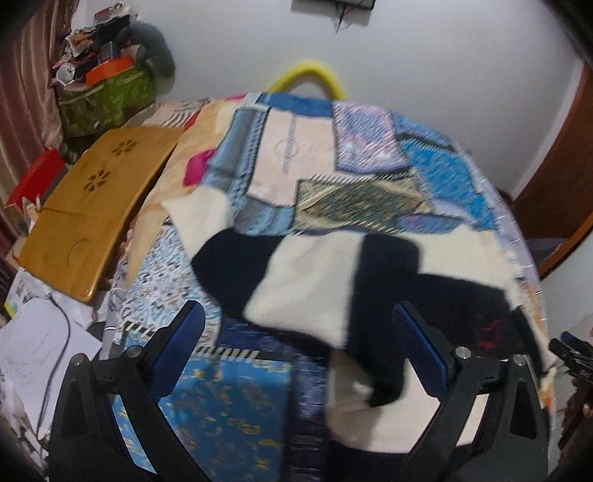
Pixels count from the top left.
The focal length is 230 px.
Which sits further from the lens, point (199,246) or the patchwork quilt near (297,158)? The farther one is the patchwork quilt near (297,158).
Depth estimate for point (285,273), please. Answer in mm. It's roughly 235 millimetres from the lens.
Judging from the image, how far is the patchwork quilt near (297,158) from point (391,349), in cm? Roughly 41.9 centimetres in a straight line.
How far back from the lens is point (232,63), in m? 1.011 metres, roughly.
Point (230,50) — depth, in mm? Depth: 945 millimetres.
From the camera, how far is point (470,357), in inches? Somewhere near 2.4 inches.
